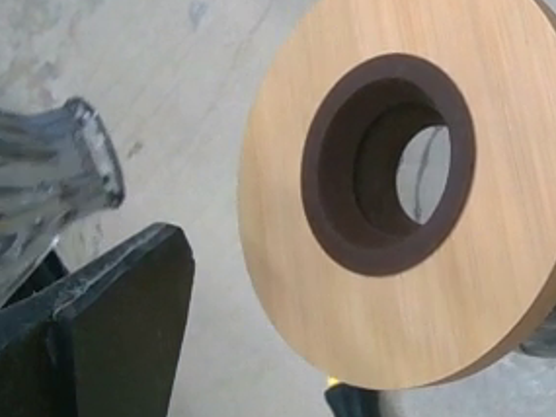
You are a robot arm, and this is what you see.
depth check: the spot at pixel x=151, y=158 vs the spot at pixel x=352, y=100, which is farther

spot at pixel x=151, y=158

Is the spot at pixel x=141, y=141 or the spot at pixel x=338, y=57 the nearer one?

spot at pixel x=338, y=57

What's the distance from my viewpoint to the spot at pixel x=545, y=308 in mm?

197

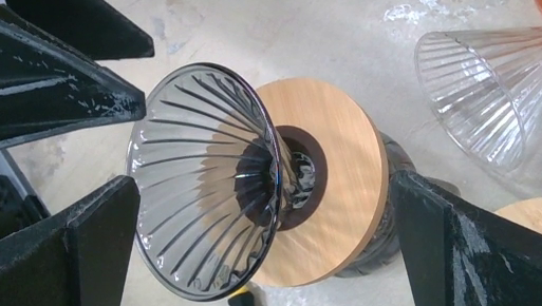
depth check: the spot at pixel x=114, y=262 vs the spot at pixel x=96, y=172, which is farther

spot at pixel x=96, y=172

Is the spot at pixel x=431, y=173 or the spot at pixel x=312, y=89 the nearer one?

spot at pixel x=312, y=89

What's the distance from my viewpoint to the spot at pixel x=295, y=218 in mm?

251

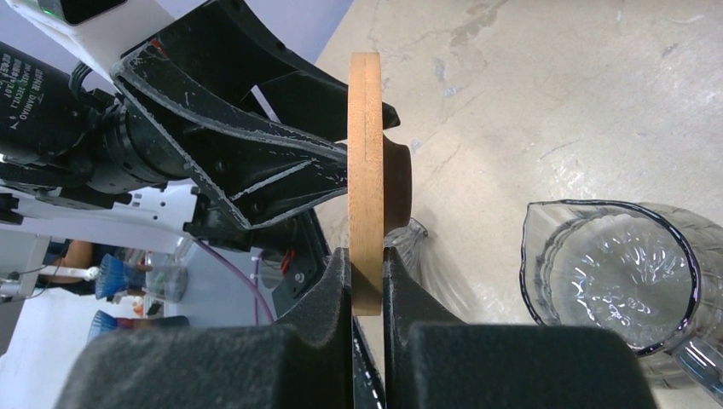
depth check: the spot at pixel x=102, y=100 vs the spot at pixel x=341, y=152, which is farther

spot at pixel x=102, y=100

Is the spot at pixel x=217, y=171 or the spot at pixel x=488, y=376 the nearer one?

spot at pixel x=488, y=376

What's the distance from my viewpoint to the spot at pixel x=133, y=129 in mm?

206

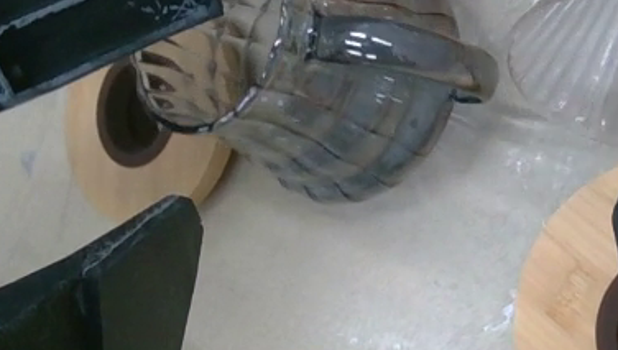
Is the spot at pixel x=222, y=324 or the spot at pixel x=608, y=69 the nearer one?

spot at pixel x=608, y=69

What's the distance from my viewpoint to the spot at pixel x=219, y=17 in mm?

259

